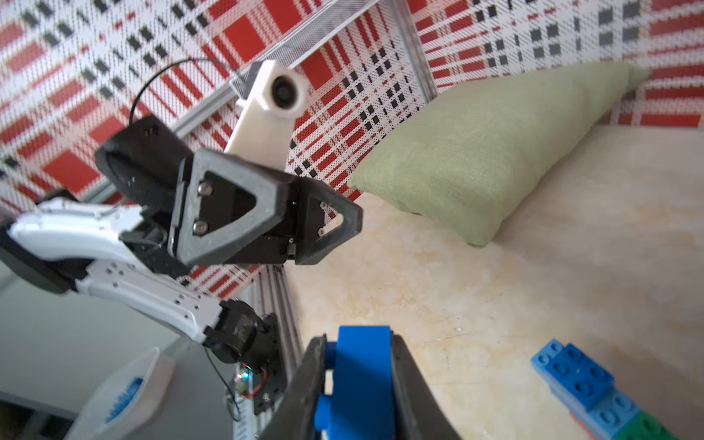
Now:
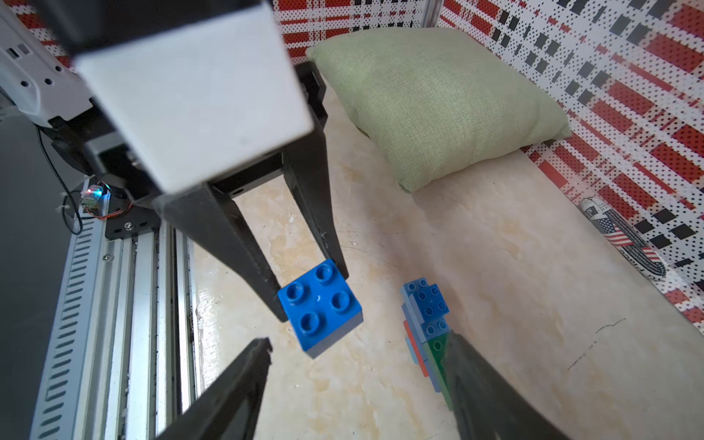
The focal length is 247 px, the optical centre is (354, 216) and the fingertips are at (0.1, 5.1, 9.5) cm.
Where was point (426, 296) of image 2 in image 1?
[563, 365]
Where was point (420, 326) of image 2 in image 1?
[587, 414]
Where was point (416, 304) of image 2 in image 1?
[559, 383]
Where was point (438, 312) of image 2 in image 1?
[596, 384]
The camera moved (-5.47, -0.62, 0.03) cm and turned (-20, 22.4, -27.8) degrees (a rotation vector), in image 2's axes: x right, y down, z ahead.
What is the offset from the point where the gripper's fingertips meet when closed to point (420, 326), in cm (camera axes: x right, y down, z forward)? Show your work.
Same point in image 1: (587, 414)
Lens distortion: small, but non-square pixels can throw off triangulation
Depth ~ 28.4 cm
Right of the camera ~ 7.6 cm
Down from the camera ~ 11.8 cm
Offset = (right, down, depth) - fingertips = (7.6, 11.8, 28.4) - (0.1, 5.1, 9.5) = (7.5, 6.7, 18.9) cm
Between the fingers? no
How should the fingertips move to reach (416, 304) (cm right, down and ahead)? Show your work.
Same point in image 1: (559, 383)
Lens distortion: small, but non-square pixels can throw off triangulation
Depth ~ 27.9 cm
Right of the camera ~ 7.0 cm
Down from the camera ~ 9.3 cm
Offset = (right, down, depth) - fingertips = (7.0, 9.3, 27.9) - (0.1, 5.1, 9.5) = (6.9, 4.2, 18.4) cm
Between the fingers? no
